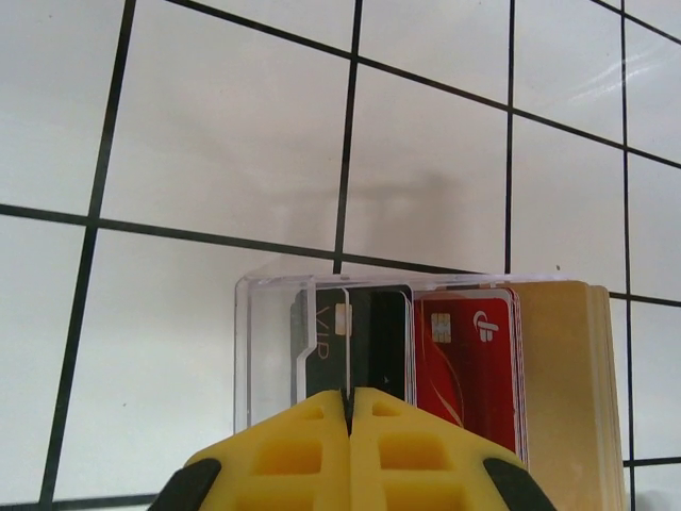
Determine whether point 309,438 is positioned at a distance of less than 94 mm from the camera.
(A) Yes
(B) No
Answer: (A) Yes
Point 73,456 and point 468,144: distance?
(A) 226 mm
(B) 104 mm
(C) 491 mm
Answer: (A) 226 mm
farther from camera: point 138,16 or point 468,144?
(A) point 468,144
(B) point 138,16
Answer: (A) point 468,144
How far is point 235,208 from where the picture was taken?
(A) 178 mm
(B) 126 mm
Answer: (A) 178 mm
